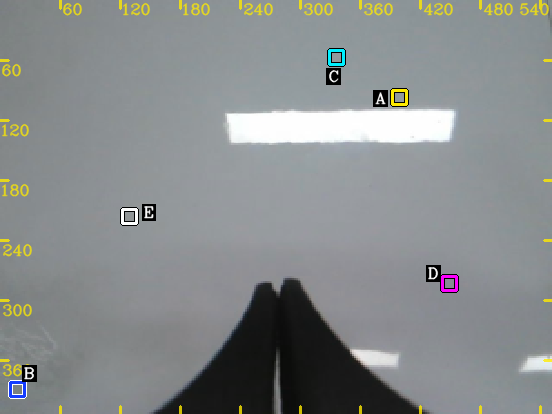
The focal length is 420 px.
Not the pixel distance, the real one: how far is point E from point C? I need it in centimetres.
23.5 centimeters.
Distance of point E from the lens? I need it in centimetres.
37.0 centimeters.
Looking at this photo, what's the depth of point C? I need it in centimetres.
39.0 centimeters.
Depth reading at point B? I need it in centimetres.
34.2 centimeters.
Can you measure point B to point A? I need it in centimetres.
40.4 centimeters.
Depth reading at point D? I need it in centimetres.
34.7 centimeters.
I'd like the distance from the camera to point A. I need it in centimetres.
38.1 centimeters.
